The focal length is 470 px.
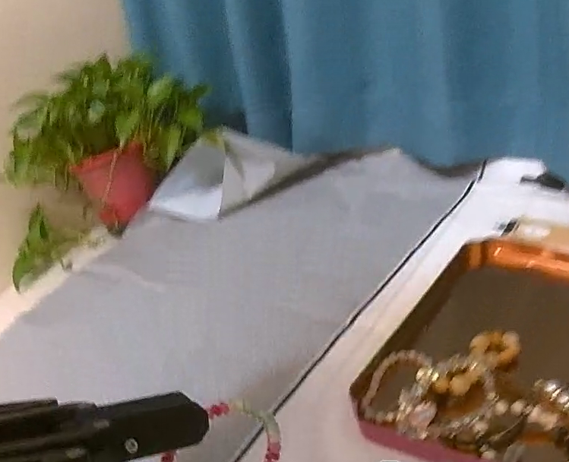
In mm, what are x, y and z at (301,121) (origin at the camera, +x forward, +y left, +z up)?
(741, -20, 176)

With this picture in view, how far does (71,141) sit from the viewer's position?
2.374 feet

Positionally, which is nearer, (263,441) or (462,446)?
(462,446)

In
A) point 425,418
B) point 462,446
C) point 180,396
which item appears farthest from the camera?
point 425,418

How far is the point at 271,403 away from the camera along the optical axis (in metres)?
0.322

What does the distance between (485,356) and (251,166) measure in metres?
0.507

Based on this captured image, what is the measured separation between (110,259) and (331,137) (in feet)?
1.286

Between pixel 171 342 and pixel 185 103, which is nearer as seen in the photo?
pixel 171 342

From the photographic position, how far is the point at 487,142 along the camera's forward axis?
61.5cm

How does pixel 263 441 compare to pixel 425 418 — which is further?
pixel 263 441

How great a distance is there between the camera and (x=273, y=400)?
1.066ft

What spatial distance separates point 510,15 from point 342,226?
1.197ft

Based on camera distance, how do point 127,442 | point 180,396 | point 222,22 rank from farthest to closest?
point 222,22, point 180,396, point 127,442

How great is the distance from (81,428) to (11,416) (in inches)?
2.21

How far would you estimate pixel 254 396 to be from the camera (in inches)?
13.17

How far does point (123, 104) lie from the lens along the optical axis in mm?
678

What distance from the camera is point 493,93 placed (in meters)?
0.588

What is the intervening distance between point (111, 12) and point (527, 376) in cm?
98.6

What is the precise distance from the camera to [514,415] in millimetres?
247

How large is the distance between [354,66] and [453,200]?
0.275 m

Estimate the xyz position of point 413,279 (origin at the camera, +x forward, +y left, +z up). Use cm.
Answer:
(42.5, -12.1, -4.4)

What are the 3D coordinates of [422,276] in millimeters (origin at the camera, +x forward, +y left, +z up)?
(428, -130, -42)

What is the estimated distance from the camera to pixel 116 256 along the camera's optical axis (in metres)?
0.697
